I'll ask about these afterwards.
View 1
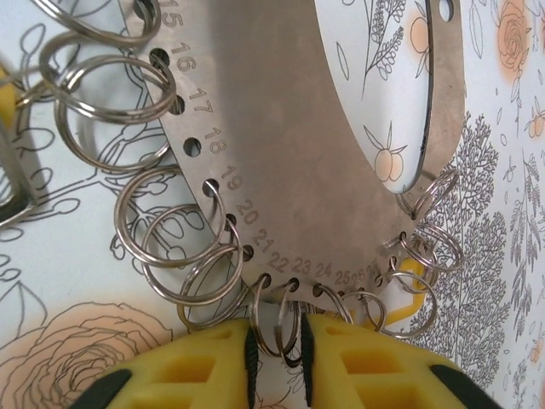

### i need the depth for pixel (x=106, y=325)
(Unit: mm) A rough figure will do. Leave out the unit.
74

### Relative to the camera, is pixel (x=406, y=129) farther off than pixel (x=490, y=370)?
Nope.

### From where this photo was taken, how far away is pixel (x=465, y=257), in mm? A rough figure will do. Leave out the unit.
152

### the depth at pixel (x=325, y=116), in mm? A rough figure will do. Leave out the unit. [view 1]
97

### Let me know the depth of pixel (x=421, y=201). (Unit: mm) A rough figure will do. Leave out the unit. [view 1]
128

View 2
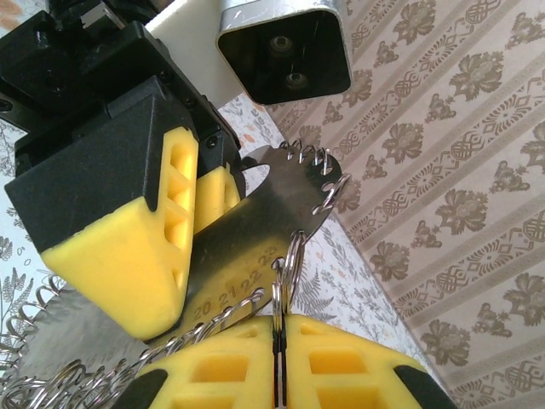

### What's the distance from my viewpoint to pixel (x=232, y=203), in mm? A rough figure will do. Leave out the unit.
146

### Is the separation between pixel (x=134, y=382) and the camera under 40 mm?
Nope.

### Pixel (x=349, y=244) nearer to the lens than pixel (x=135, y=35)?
Nope.

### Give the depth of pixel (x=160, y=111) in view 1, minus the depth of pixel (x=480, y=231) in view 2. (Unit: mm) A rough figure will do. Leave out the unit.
-391

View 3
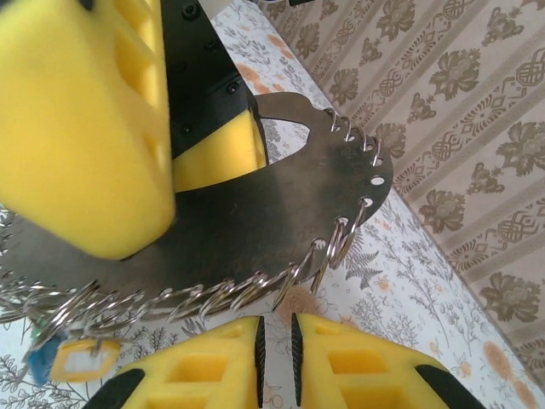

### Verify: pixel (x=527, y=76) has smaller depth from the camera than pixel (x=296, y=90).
Yep.

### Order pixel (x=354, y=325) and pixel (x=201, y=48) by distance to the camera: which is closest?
pixel (x=201, y=48)

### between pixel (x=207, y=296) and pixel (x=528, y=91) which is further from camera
pixel (x=528, y=91)

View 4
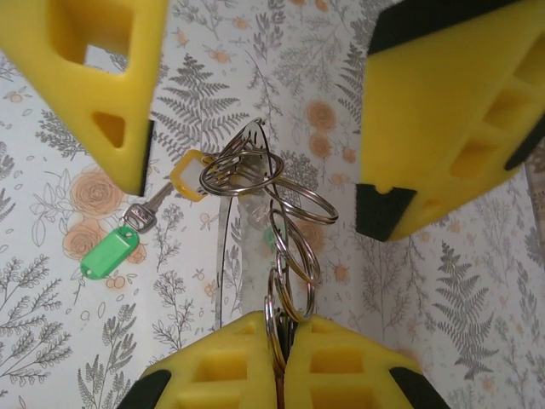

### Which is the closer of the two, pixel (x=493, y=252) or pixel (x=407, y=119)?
pixel (x=407, y=119)

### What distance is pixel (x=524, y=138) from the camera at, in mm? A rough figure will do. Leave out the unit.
78

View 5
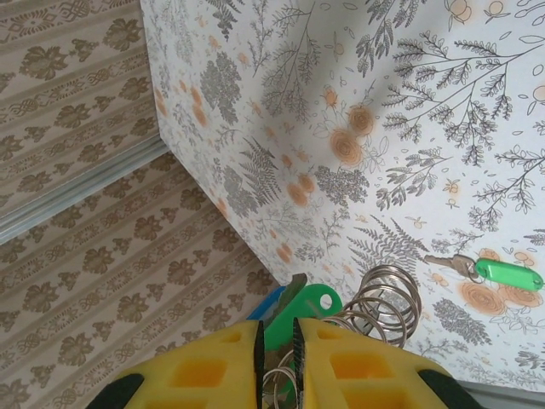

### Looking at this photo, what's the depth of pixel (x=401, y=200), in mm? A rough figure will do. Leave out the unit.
323

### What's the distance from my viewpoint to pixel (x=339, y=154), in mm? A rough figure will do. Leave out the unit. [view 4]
387

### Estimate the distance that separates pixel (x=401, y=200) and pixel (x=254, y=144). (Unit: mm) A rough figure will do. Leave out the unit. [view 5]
238

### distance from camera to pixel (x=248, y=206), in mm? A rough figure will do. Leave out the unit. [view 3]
107

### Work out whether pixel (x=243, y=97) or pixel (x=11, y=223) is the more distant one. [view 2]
pixel (x=243, y=97)

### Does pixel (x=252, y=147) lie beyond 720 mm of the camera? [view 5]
Nope.

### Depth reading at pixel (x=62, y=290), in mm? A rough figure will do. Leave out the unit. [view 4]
245

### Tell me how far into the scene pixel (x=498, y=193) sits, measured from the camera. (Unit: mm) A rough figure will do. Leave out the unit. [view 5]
242

